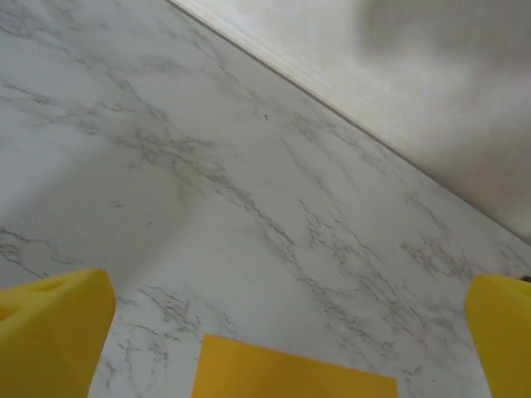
lateral move to align with the paper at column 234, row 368 (cm; use signs: + is left) = +4.0
fingertip advance needed to reach the paper (cm) = 8.5
